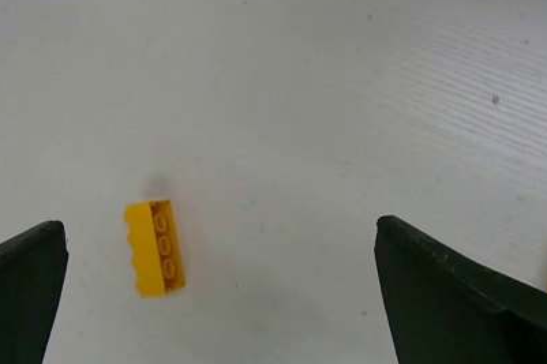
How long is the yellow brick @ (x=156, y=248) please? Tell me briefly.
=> At its longest, the yellow brick @ (x=156, y=248) measures roughly 63 mm.
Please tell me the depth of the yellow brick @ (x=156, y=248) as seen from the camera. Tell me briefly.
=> The camera is separated from the yellow brick @ (x=156, y=248) by 359 mm.
